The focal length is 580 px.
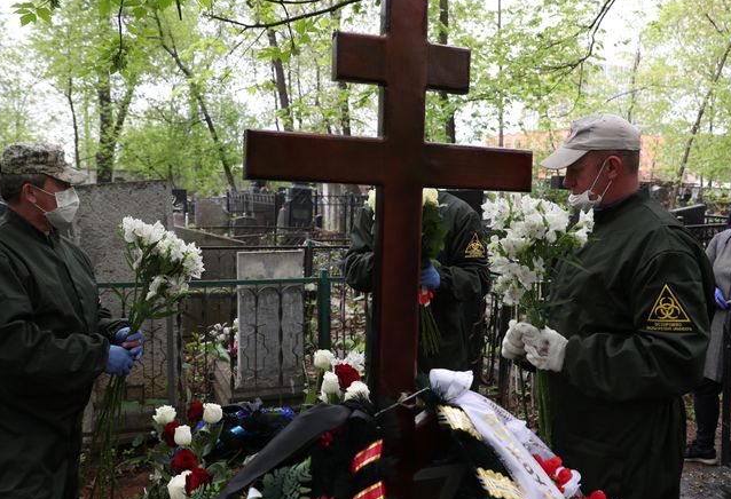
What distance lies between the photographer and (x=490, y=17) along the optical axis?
14.0 meters

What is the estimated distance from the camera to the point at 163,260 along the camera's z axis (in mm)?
2875

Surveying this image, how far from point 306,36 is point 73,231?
2850 millimetres

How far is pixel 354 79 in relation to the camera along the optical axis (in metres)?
1.46

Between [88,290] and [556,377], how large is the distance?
2.20 meters

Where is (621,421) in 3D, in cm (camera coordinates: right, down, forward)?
(93, 63, 208)

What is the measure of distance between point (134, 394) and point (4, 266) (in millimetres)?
2861

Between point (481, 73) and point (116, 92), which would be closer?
point (481, 73)

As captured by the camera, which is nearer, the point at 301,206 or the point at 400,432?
the point at 400,432

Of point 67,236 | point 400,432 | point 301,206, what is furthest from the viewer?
point 301,206

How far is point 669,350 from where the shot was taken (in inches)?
76.3

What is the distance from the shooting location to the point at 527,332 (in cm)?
214

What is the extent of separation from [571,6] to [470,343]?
307 inches

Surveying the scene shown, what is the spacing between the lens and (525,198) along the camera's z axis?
209cm

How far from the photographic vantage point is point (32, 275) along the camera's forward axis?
8.26 ft

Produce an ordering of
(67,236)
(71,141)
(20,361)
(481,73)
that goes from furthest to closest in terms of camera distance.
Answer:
(71,141), (481,73), (67,236), (20,361)

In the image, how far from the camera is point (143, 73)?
21.7 metres

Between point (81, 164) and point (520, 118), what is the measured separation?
22300 mm

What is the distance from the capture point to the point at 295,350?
5344 millimetres

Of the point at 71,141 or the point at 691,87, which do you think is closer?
the point at 691,87

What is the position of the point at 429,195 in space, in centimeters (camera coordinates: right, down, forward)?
(37, -31, 331)

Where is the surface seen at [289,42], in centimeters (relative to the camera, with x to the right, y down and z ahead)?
(-78, -213, 601)

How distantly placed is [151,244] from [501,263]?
1.70 metres
